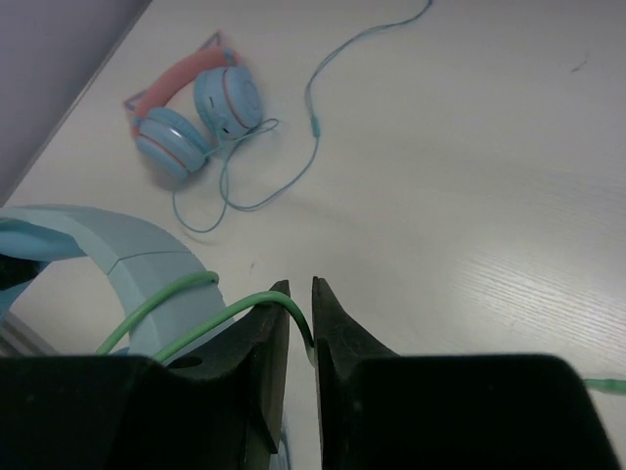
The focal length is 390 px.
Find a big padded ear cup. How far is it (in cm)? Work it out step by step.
Location: (227, 100)
Edges: (218, 67), (236, 138)
Size in pixels = √((236 - 218)² + (138 - 67)²) = 73 px
True size ≈ 7.7 cm
Depth = focal length · true size / size in pixels = 390 · 7.7 / 73 = 41.1 cm
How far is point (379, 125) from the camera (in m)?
0.42
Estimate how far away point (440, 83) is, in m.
0.42
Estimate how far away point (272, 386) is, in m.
0.09
